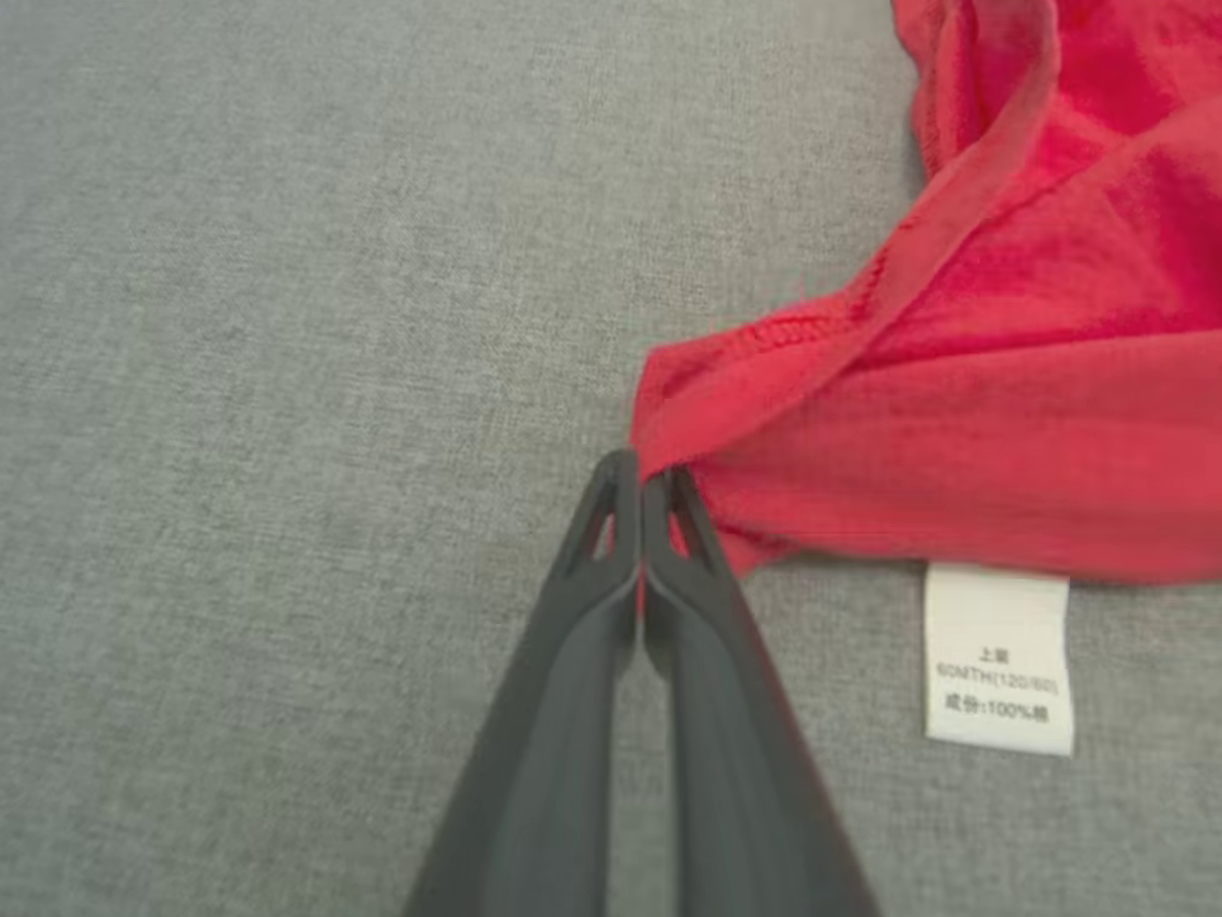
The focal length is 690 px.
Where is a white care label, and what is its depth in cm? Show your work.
Location: (997, 671)
Opposite edges: (998, 571), (998, 747)
Span in the image = 747 − 571 = 176 px
True span ≈ 3.1 cm
Distance from the camera = focal length × true span ÷ span in the image = 690 × 3.1 ÷ 176 = 12.2 cm
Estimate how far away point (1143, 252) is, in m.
0.136
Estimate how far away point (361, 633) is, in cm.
11.9
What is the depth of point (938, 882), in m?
0.107
